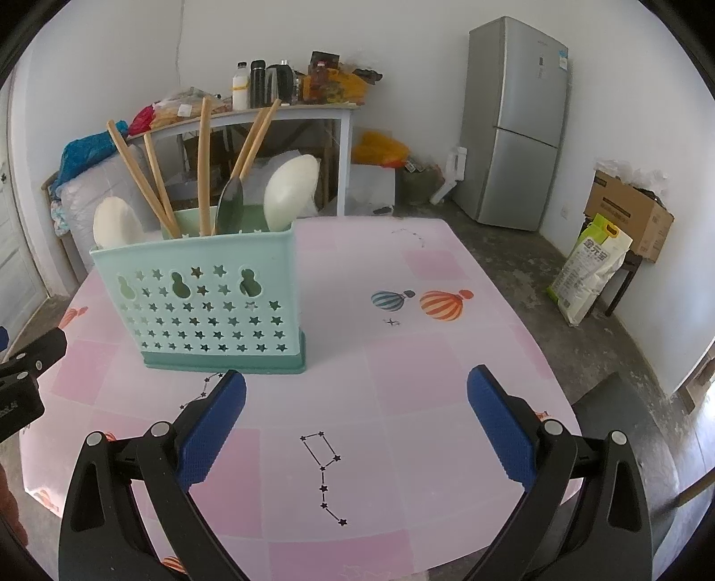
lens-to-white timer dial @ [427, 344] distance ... Can't see any white timer dial
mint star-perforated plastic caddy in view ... Yes
